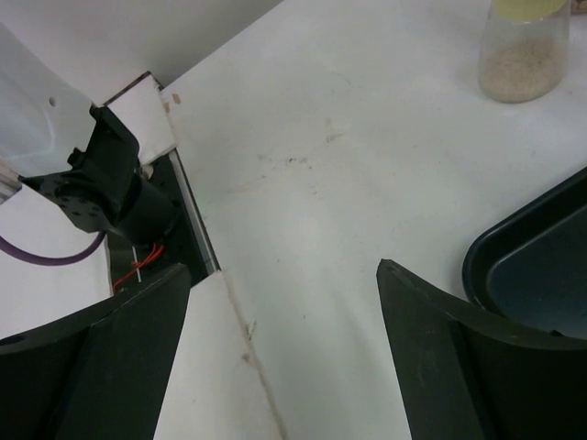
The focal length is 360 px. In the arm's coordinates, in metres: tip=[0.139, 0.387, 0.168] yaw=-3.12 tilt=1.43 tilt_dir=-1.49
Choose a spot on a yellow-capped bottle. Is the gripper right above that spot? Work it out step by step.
Yellow-capped bottle: pixel (525, 43)
Going straight down, the gripper lands at: (366, 345)
Gap right in the image ≈ 0.155 m
Gap up in the image ≈ 0.186 m
Image right, in the arm's axes = (cos(yaw), sin(yaw)) = (cos(-3.12), sin(-3.12)) = (-1.000, -0.022)
Image up, in the arm's axes = (-sin(yaw), cos(yaw)) = (0.022, -1.000)
Move = gap right × image right + gap up × image up = 0.155 × (-1.000, -0.022) + 0.186 × (0.022, -1.000) = (-0.151, -0.189) m
New position = tip + move = (0.139, 0.387) + (-0.151, -0.189) = (-0.012, 0.198) m
Length of the move = √((-0.151)² + (-0.189)²) = 0.242 m
Lined up (within 0.02 m)? 0.242 ≥ 0.02, so no
